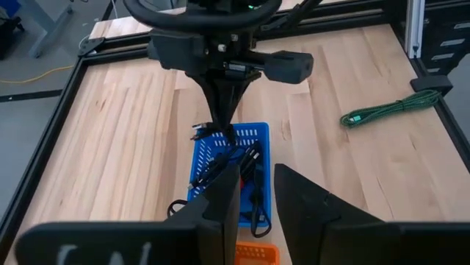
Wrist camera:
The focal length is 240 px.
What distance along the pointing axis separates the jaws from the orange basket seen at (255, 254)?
13.6 centimetres.
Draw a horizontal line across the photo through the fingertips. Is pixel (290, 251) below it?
Yes.
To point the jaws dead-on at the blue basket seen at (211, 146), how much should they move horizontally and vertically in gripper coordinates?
5.6 centimetres left, then 10.3 centimetres down.
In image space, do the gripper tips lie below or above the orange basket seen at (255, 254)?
Above.
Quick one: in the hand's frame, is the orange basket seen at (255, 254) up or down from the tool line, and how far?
19.1 centimetres down.
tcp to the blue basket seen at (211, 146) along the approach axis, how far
28.3 centimetres.
